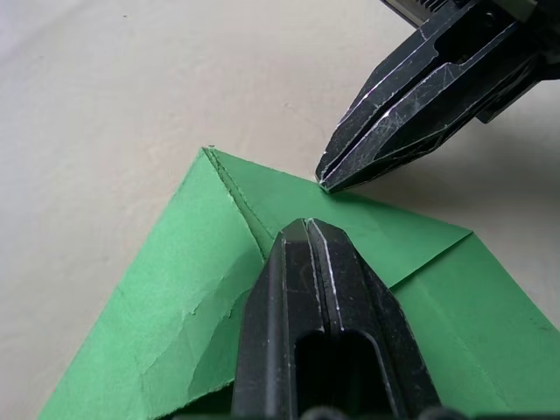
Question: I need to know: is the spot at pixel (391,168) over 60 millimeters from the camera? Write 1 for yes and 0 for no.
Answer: 1

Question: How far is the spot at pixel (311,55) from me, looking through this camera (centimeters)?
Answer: That's 16.7 centimeters.

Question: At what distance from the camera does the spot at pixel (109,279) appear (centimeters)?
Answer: 9.2 centimeters.

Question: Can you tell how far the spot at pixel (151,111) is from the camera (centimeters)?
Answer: Looks like 12.9 centimeters.

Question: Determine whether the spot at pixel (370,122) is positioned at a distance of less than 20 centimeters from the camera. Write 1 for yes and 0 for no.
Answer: 1

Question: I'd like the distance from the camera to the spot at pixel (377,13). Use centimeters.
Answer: 20.4 centimeters from the camera.

